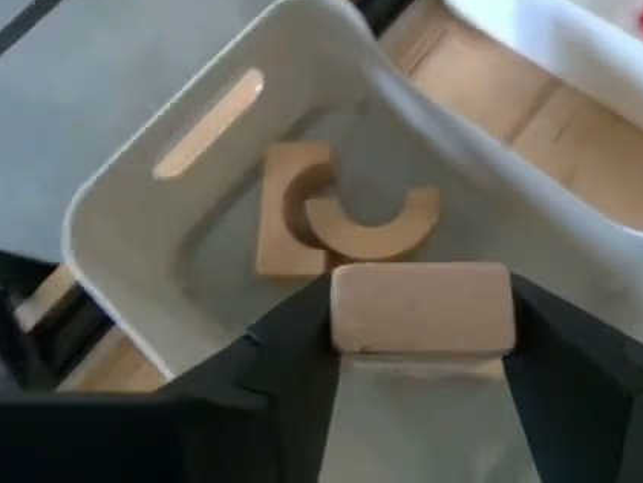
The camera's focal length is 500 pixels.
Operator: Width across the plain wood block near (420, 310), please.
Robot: 17 mm.
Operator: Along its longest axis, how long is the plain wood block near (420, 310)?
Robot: 32 mm.
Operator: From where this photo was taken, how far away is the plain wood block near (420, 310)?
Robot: 87 mm.
